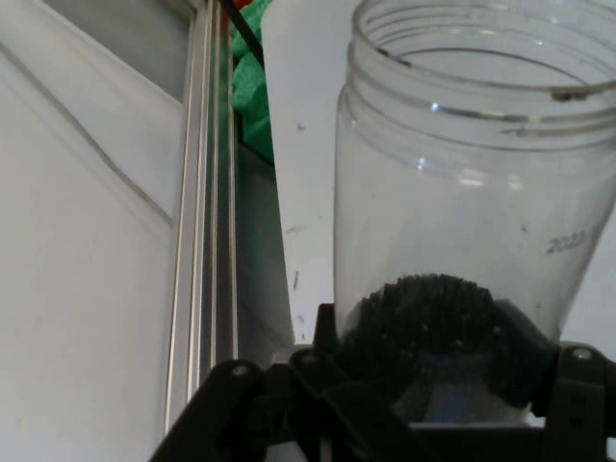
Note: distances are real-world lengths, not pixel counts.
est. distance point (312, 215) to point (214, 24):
604 millimeters.
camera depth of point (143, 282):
647 millimeters.
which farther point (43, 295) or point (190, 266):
Point (190, 266).
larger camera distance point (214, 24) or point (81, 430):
Point (214, 24).
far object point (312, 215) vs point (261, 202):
Point (261, 202).
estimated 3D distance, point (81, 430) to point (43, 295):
131 millimeters.
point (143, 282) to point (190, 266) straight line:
60 millimeters.
